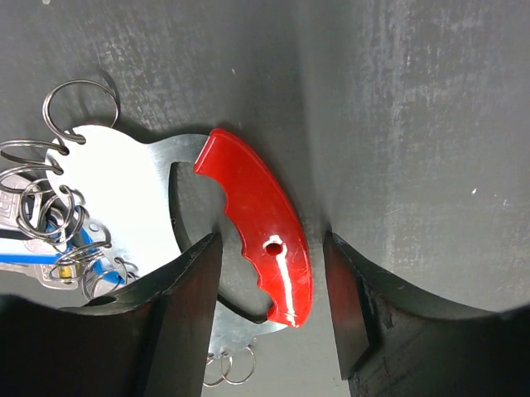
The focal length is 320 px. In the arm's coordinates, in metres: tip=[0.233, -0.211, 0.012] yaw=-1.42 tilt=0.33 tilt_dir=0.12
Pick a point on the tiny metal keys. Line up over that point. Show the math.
Tiny metal keys: at (60, 276)
Where the gripper would land: (271, 240)
Error right in the image: about -0.109 m
Error up in the image: about -0.026 m
Image right, in the arm's axes = (cos(yaw), sin(yaw)) = (cos(-1.42), sin(-1.42)) = (0.150, -0.989)
Image up, in the arm's axes = (-sin(yaw), cos(yaw)) = (0.989, 0.150)
Move = error right * image right + error up * image up = -0.109 * (0.150, -0.989) + (-0.026) * (0.989, 0.150) = (-0.042, 0.104) m
Goal = tip + move = (0.233, -0.211) + (-0.042, 0.104) = (0.191, -0.107) m
Distance to move = sqrt((-0.042)^2 + 0.104^2) = 0.112 m
Lined up before the move (within 0.02 m)? 0.112 >= 0.02, so no
